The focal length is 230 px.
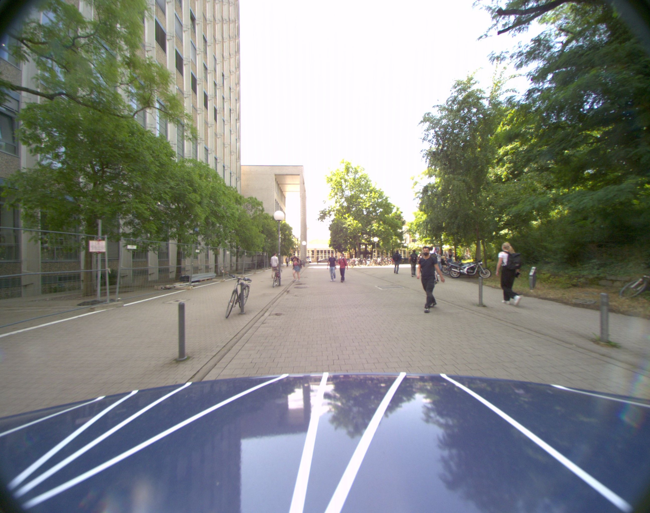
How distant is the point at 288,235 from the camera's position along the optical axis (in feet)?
112

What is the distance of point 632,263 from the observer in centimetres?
703

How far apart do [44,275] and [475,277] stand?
23.3 m

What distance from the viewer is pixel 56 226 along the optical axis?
7.31m

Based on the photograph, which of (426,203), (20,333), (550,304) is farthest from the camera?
(426,203)

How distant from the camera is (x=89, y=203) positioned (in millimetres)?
8379

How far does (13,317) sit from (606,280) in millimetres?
16569

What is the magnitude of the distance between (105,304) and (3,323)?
2102mm

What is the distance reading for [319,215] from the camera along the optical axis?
43.5 meters

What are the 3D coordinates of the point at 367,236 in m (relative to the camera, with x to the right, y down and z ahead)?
(9.03, -5.10, 50.66)

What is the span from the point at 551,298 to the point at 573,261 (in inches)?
117

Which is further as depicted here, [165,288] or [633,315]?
[165,288]

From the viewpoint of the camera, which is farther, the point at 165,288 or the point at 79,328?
the point at 165,288

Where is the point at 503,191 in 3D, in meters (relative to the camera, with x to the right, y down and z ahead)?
(9.01, -3.44, 11.57)

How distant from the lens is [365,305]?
771 centimetres

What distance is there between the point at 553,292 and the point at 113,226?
15.3 metres

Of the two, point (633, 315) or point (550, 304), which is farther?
point (550, 304)

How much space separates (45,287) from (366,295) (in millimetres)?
16321

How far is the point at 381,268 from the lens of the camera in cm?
2574

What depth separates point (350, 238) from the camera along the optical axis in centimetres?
4700

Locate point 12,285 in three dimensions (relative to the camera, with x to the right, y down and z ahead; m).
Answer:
(-5.85, 0.49, 4.26)

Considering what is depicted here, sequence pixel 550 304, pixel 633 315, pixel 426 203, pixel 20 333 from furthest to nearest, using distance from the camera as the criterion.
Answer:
pixel 426 203
pixel 550 304
pixel 633 315
pixel 20 333

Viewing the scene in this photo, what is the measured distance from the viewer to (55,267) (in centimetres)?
1223
